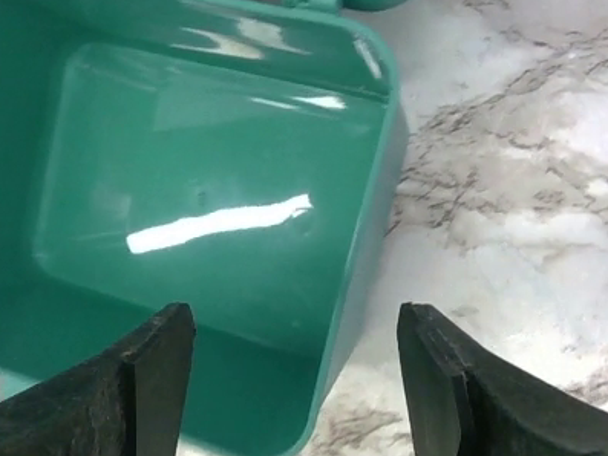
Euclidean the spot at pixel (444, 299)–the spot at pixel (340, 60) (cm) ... 13.7
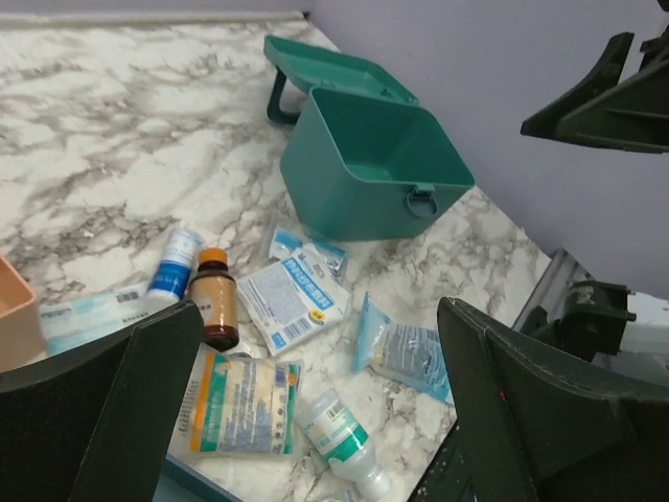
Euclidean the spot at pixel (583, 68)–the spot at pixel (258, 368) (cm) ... 68.6
